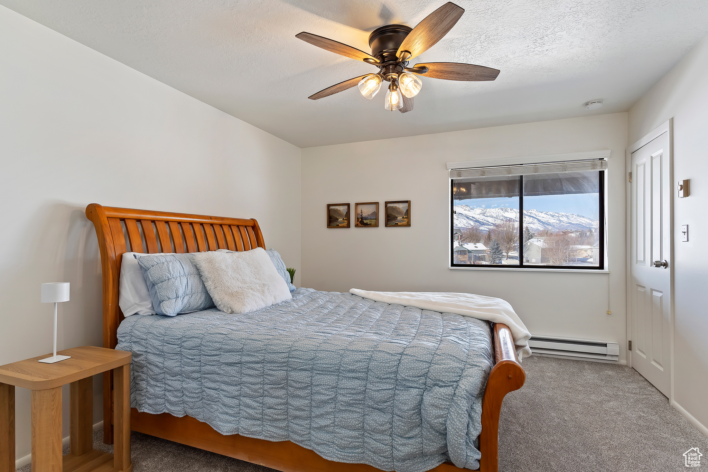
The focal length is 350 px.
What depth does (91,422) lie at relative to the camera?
1947mm

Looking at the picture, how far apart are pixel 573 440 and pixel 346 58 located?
9.25 feet

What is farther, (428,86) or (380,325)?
(428,86)

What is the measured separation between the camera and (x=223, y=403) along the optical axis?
5.70ft

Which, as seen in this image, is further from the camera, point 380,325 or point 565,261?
point 565,261

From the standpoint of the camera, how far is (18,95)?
6.45 feet

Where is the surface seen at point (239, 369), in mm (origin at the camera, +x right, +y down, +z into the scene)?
(-559, 653, 1712)

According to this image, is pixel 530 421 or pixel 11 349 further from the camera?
pixel 530 421

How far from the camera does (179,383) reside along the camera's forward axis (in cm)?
185

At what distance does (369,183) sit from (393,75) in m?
2.40

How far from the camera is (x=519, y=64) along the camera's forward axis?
2.52 metres

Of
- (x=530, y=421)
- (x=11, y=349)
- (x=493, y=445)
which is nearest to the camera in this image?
(x=493, y=445)

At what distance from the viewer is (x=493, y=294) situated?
395cm

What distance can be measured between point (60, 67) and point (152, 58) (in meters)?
0.53

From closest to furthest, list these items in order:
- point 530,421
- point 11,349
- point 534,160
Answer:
point 11,349 < point 530,421 < point 534,160

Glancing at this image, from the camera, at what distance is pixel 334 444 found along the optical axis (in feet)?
4.96

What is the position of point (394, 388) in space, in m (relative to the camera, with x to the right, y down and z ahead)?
(0.16, 0.62, 1.43)

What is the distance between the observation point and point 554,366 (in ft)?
11.1

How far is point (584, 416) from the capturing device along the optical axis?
2385 millimetres

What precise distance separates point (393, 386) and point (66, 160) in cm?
236

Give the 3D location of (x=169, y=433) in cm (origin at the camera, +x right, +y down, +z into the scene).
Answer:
(-102, 109, 194)

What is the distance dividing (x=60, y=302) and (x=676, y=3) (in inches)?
140

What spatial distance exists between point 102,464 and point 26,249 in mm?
1254
